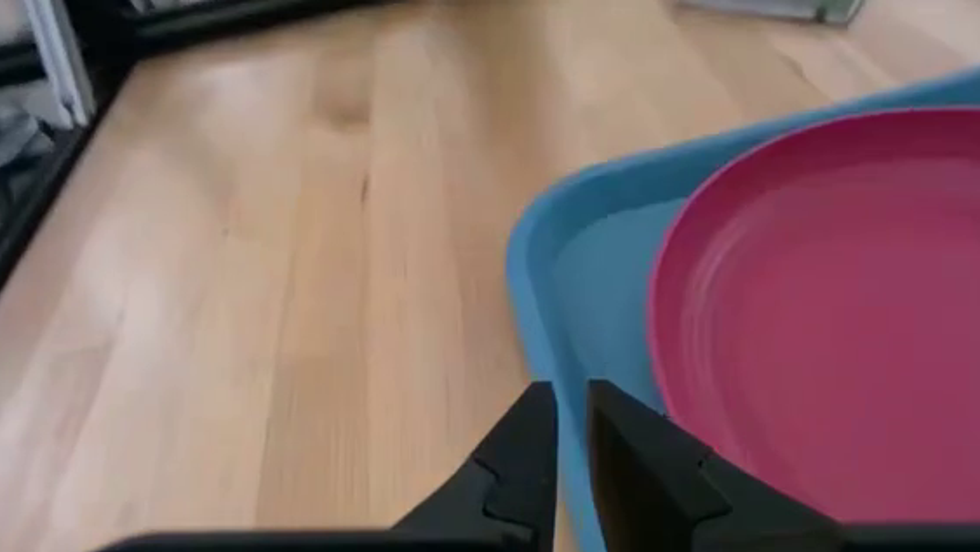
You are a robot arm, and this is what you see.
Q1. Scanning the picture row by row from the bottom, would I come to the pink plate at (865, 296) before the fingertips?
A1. No.

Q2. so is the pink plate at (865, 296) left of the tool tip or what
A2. No.

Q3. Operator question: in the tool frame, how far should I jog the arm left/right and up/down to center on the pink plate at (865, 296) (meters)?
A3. You'd move 0.13 meters right and 0.02 meters down.

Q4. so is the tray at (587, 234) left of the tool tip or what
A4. No.

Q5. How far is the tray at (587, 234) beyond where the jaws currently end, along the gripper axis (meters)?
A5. 0.19 meters more.

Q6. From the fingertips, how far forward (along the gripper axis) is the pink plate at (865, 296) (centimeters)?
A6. Close to 13 centimeters.

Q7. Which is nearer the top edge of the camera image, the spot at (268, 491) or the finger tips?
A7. The finger tips are closer to the top edge than the spot at (268, 491).

